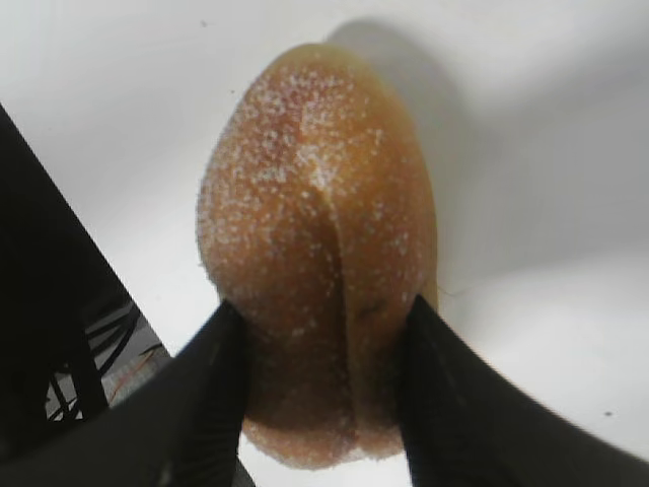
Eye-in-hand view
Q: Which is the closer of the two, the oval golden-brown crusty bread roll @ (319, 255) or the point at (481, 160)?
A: The oval golden-brown crusty bread roll @ (319, 255) is nearer the lens.
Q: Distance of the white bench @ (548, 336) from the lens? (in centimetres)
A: The depth is 15.9 cm.
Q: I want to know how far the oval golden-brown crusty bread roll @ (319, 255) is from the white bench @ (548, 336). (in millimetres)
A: Around 100 mm, point to point.
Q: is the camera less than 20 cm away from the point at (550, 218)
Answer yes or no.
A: Yes.
